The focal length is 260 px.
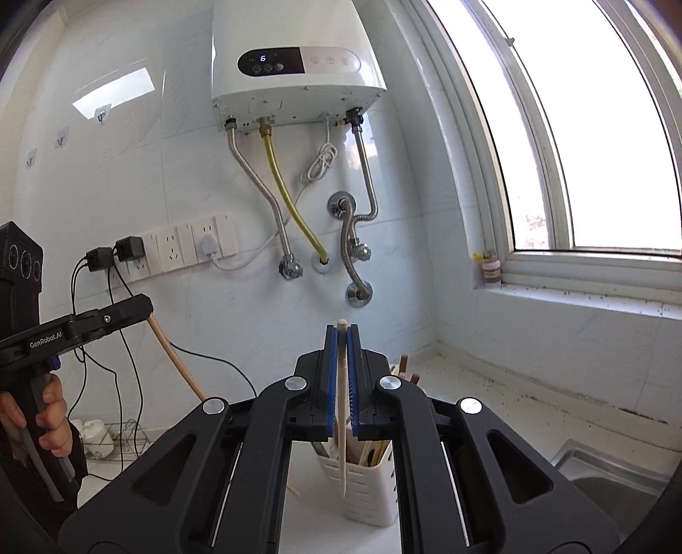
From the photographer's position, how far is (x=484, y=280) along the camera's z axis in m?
0.54

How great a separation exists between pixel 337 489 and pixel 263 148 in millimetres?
622

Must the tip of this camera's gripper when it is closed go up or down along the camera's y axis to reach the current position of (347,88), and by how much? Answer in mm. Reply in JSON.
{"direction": "up", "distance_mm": 378}

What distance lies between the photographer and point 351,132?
22.82 inches

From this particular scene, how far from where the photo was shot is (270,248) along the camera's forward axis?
1.767ft

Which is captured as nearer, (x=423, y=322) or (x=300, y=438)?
(x=300, y=438)

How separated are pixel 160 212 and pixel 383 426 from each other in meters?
0.58

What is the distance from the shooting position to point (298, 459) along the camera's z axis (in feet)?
1.32

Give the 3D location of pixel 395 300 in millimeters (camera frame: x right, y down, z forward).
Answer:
(141, 78, 649)

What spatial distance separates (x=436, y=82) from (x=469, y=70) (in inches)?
3.89

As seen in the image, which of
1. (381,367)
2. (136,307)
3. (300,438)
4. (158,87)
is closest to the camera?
(300,438)

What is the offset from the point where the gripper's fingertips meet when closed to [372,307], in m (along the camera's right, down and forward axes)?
(0.078, 0.057, 0.499)

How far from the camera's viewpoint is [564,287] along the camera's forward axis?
36.3 centimetres

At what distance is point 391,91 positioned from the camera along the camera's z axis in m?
0.60

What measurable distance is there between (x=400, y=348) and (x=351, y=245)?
0.32 metres

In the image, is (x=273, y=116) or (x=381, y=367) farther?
(x=273, y=116)

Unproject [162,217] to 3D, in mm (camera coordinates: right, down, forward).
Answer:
(-374, -109, 454)

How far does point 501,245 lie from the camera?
1.690 ft

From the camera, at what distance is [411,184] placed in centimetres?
64.5

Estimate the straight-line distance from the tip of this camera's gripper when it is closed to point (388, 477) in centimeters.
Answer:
22.5

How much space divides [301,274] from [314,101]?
35.2 centimetres

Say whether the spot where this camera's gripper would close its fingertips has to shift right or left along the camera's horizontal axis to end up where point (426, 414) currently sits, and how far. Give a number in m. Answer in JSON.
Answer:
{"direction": "right", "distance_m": 0.022}

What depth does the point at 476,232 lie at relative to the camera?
540mm

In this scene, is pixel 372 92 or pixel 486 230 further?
pixel 486 230

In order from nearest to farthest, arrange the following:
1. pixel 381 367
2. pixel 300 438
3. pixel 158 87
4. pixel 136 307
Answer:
1. pixel 300 438
2. pixel 381 367
3. pixel 136 307
4. pixel 158 87

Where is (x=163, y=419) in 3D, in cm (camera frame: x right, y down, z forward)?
(-44.1, 37.5, 46.3)

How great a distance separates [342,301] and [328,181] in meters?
0.28
